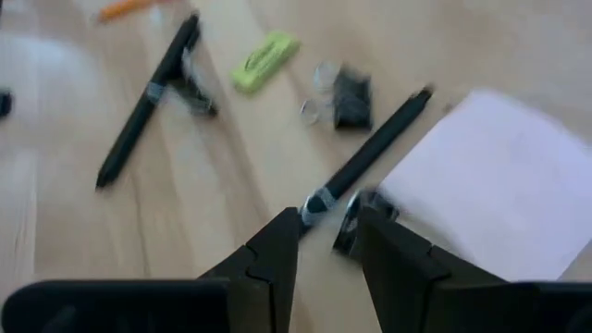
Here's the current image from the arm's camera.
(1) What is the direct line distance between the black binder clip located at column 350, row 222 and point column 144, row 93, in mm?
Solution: About 159 millimetres.
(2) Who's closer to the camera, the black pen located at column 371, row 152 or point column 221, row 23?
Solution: The black pen located at column 371, row 152.
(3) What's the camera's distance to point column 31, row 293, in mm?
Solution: About 35 millimetres.
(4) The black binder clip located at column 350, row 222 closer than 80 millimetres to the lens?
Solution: No.
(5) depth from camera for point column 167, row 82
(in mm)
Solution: About 204 millimetres.
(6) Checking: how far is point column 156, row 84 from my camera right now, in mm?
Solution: About 201 millimetres.
